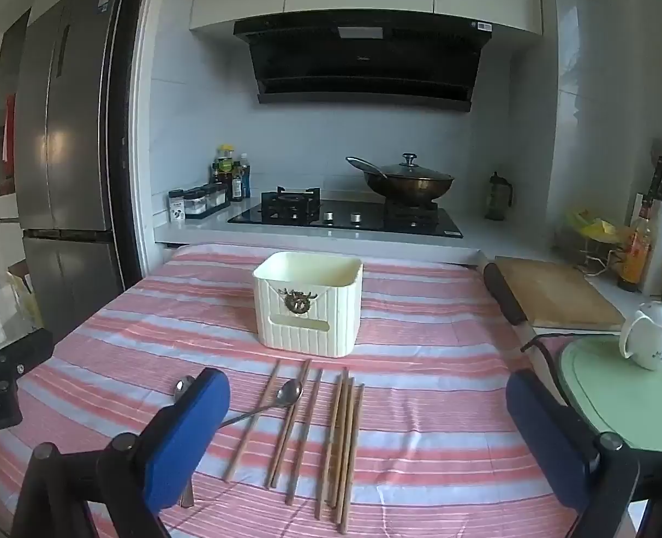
Where along the depth axis is point x=404, y=96, counting from the camera?
about 1.188 metres

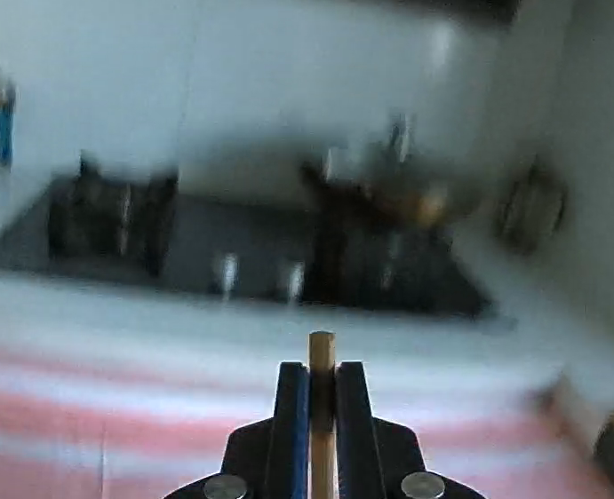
Where along the depth axis is point x=252, y=411, counting from the camera?
about 0.561 metres

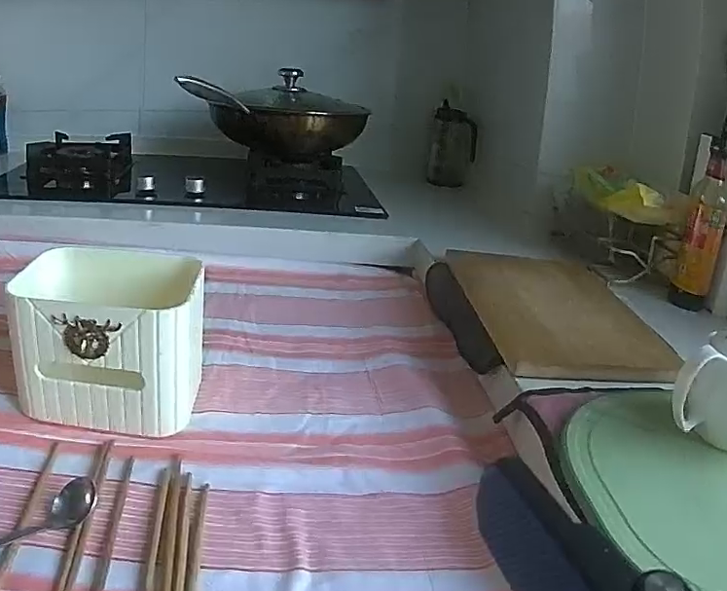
Where along the depth axis is point x=27, y=581, counting from the camera?
about 0.315 metres

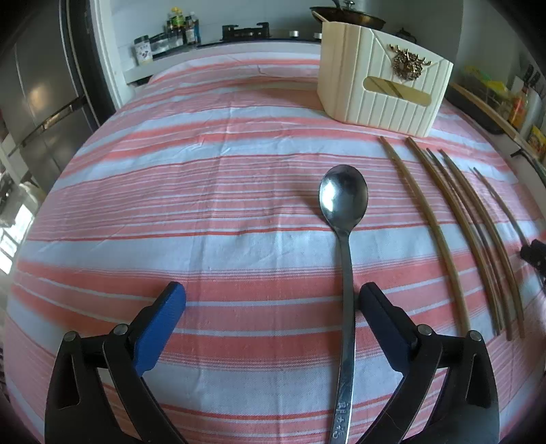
Where along the depth axis is point x=241, y=180, counting from the camera?
about 0.162 metres

